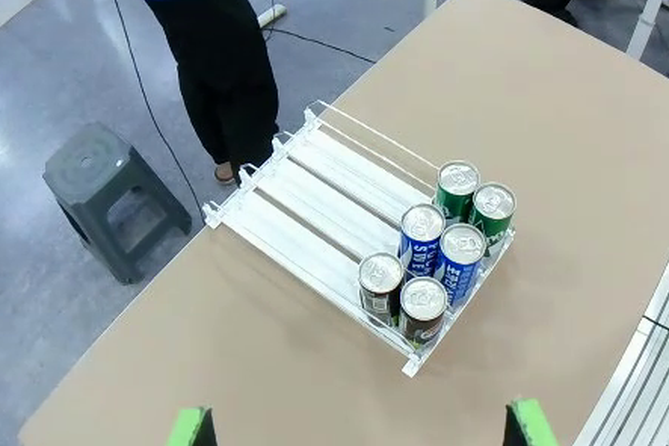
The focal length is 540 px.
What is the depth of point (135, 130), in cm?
208.5
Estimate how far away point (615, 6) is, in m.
2.398
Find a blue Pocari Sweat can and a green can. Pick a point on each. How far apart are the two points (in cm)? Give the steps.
Blue Pocari Sweat can: pixel (422, 226), depth ≈ 61.6 cm
Green can: pixel (496, 203), depth ≈ 62.3 cm
Offset in the image plane ≈ 9.3 cm
Depth offset = 62.3 − 61.6 = 0.7 cm
Distance = √(offset in the image plane² + depth offset²) = √(9.3² + 0.7²) = 9.3 cm
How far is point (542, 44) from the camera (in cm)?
95.2
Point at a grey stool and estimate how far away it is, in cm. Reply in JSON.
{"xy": [95, 168], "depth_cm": 146.6}
